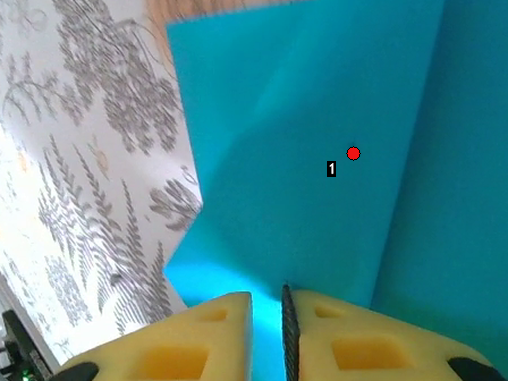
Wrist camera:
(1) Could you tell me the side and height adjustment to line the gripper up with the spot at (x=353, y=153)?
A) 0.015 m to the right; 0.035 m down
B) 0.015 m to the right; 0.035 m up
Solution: B)
